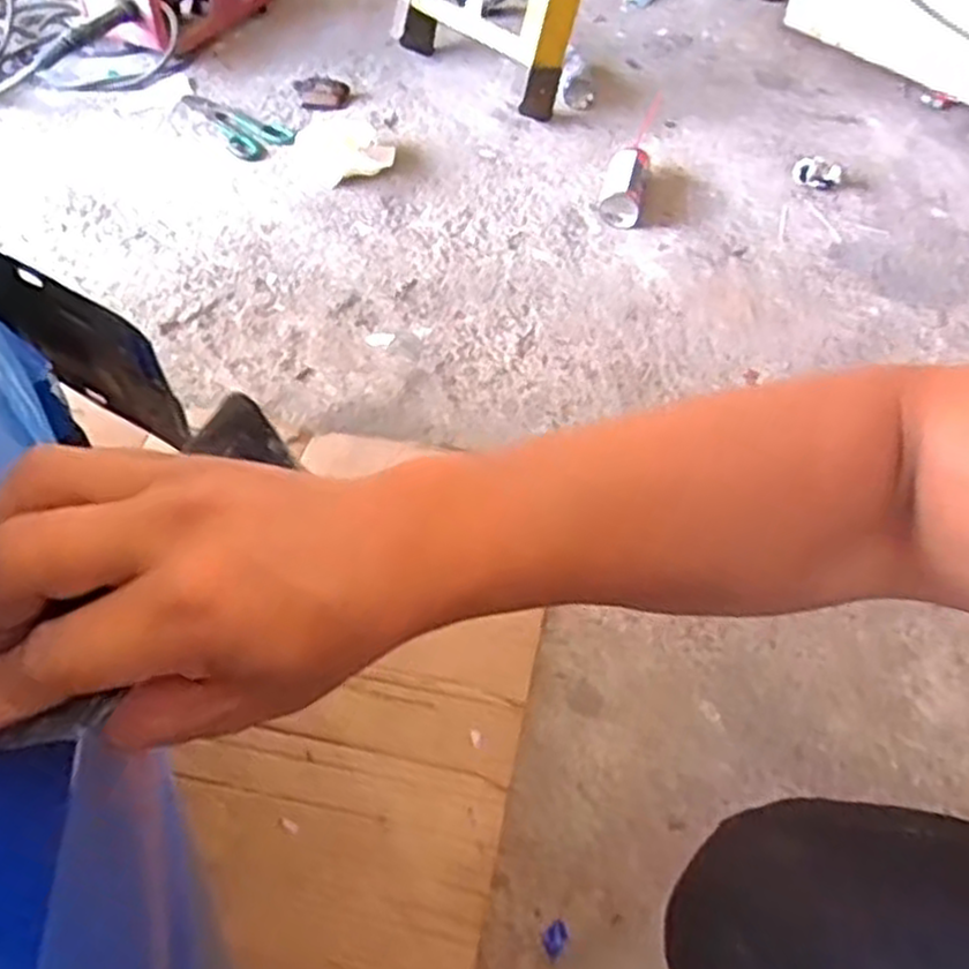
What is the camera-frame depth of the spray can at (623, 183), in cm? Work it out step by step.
Edge pixels: (631, 146), (615, 229)
Real size across the view ≈ 14.4 cm
Size in the image = √((631 − 615)² + (229 − 146)²) = 85 px
Focal length ≈ 850 px
Distance = focal length × real size / size in the image = 850 × 14.4 / 85 = 144.0 cm
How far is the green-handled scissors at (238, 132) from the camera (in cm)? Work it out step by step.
Edge pixels: (181, 103), (292, 144)
Real size across the view ≈ 23.0 cm
Size in the image = √((292 − 181)² + (144 − 103)²) = 118 px
Distance = focal length × real size / size in the image = 850 × 23.0 / 118 = 165.7 cm
